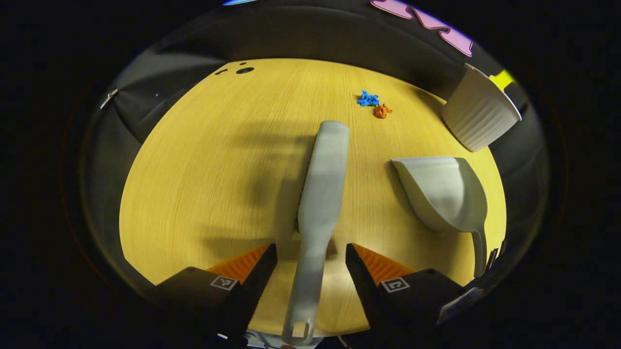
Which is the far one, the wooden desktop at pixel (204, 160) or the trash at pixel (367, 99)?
The trash.
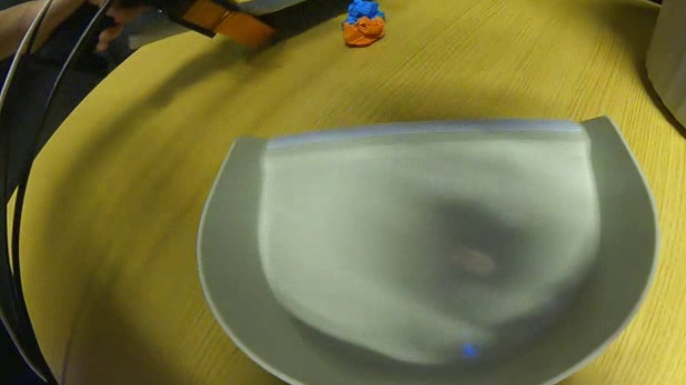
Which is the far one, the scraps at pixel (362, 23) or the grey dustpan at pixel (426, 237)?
The scraps.
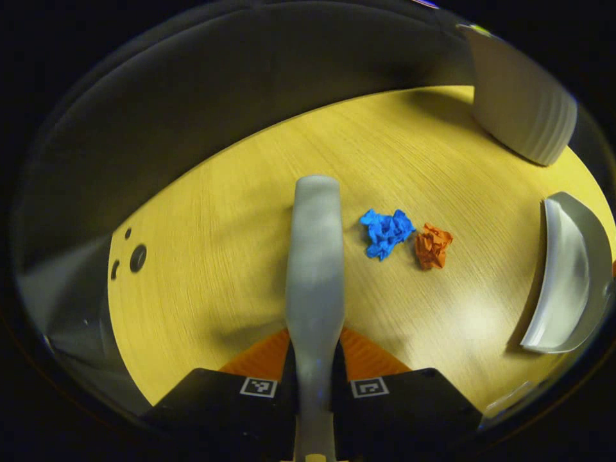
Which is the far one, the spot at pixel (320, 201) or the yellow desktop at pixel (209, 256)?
The yellow desktop at pixel (209, 256).
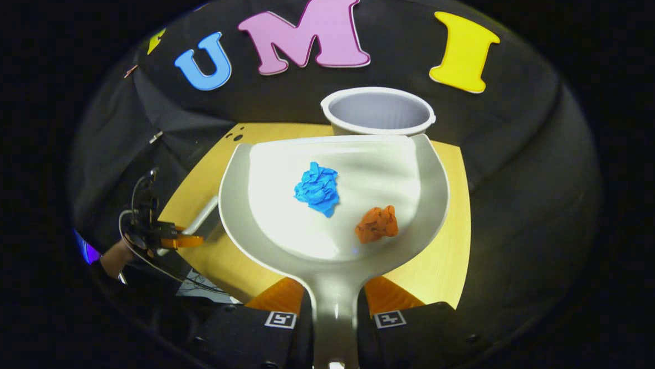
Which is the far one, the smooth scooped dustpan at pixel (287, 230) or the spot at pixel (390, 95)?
The spot at pixel (390, 95).
